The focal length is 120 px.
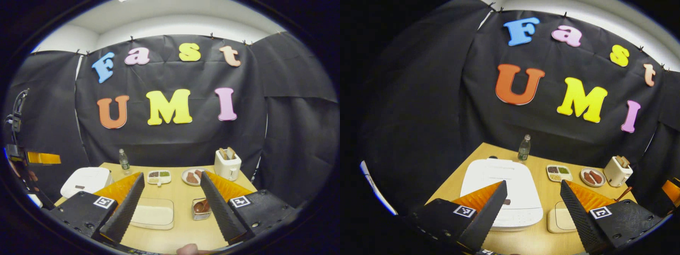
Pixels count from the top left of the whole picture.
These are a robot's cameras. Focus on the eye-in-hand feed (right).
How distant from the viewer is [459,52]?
2.009 ft

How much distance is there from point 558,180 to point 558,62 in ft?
2.690

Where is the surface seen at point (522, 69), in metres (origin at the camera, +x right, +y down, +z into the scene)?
(0.059, -0.434, 0.715)

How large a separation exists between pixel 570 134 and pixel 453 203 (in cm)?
84.2

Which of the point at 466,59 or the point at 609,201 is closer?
the point at 609,201

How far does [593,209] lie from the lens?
0.054 metres

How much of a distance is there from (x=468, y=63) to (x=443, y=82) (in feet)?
0.800

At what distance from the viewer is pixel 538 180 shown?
1.840 ft

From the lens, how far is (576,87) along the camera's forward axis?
0.671 meters

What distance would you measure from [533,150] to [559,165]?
24.3 cm

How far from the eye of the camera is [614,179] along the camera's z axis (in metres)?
0.459

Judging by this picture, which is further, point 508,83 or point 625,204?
point 508,83

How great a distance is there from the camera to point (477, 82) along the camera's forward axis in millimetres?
780

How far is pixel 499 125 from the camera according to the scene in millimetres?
862

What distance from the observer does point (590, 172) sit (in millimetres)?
599

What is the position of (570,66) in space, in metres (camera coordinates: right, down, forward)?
(0.370, -0.471, 0.630)

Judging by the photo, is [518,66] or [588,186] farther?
[518,66]

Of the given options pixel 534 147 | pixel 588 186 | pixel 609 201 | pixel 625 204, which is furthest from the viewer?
pixel 534 147

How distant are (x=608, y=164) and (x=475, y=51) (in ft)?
4.255

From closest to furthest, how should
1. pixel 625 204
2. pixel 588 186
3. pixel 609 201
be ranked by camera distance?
pixel 625 204 → pixel 609 201 → pixel 588 186

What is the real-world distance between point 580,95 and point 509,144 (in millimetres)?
639

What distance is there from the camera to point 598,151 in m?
0.751

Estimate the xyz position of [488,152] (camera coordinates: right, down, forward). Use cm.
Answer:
(-14.4, 17.1, 74.9)
